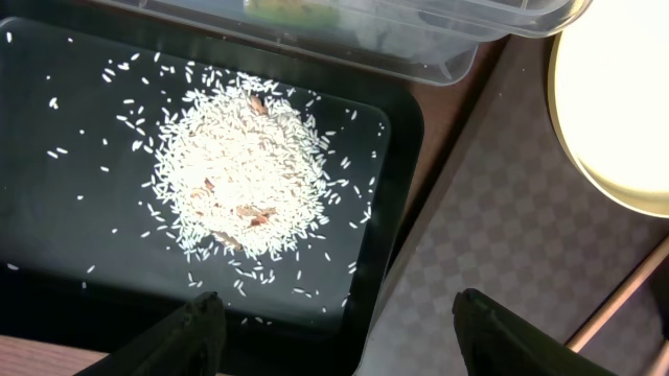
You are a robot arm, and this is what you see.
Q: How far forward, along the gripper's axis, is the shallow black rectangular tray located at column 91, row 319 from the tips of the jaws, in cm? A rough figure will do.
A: 9
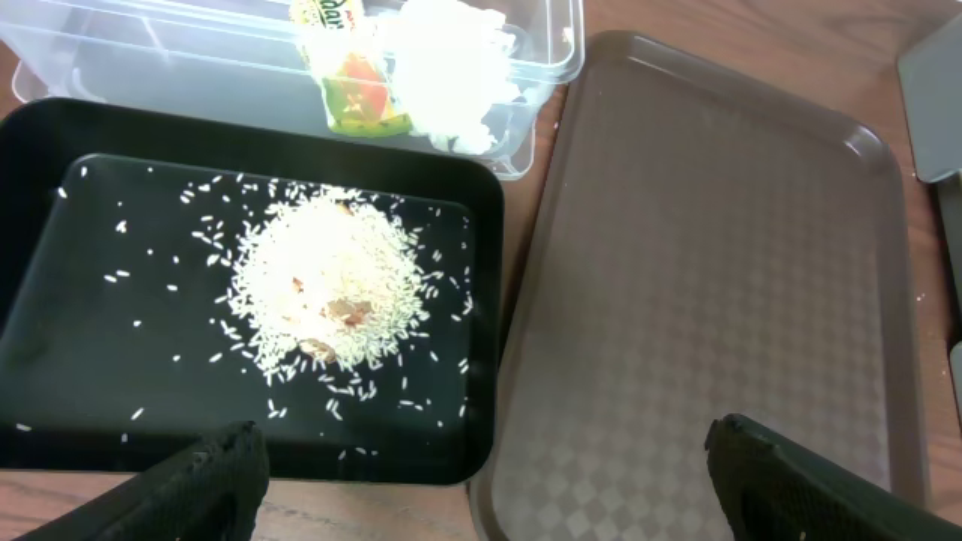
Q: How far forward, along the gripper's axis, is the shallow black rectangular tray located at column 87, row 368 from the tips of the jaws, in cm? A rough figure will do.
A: 14
